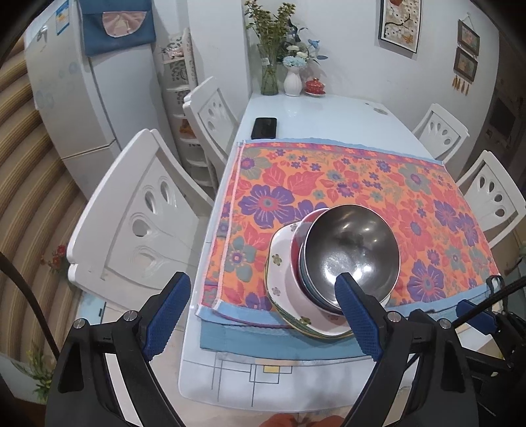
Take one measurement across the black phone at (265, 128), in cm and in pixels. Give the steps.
Actual size ~ 7.8 cm
Edges: (252, 128), (276, 128)
Size in the image = 276 - 252 = 24 px
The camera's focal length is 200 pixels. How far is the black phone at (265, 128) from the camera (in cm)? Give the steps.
Distance from the camera = focal length * actual size / size in the image = 200 * 7.8 / 24 = 65.0 cm
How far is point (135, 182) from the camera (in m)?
0.317
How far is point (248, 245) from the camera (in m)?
0.347
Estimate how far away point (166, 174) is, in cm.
42.6
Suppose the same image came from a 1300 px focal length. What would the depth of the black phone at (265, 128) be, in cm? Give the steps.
Distance from the camera = focal length * actual size / size in the image = 1300 * 7.8 / 24 = 422.5 cm
